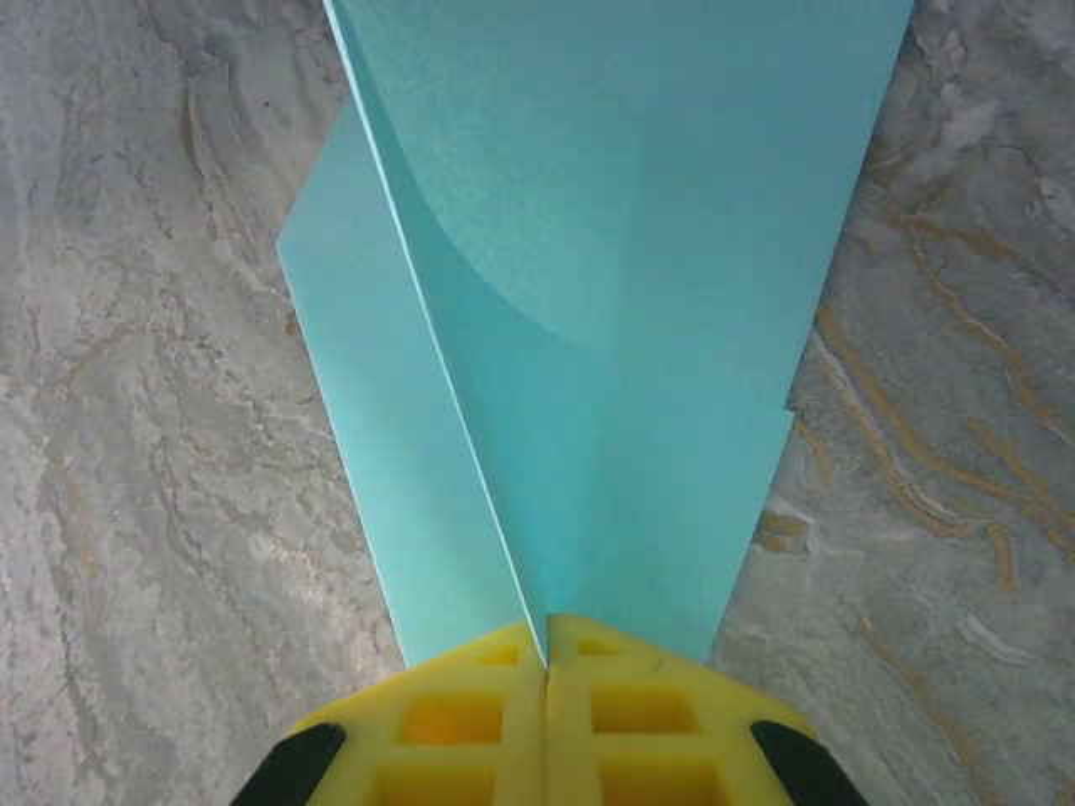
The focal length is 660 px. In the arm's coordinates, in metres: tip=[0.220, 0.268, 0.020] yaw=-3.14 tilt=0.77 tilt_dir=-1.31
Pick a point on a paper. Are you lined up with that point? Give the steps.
Paper: at (607, 200)
Going straight down, the gripper lands at: (556, 649)
Gap right in the image: about 0.012 m
Gap up in the image: about 0.073 m
Image right, in the arm's axes = (cos(yaw), sin(yaw)) = (cos(-3.14), sin(-3.14)) = (-1.000, -0.002)
Image up, in the arm's axes = (-sin(yaw), cos(yaw)) = (0.002, -1.000)
Move = gap right * image right + gap up * image up = 0.012 * (-1.000, -0.002) + 0.073 * (0.002, -1.000) = (-0.012, -0.073) m
Goal = tip + move = (0.220, 0.268) + (-0.012, -0.073) = (0.208, 0.195) m
Length of the move = sqrt((-0.012)^2 + (-0.073)^2) = 0.074 m
Lined up (within 0.02 m)? 0.074 >= 0.02, so no
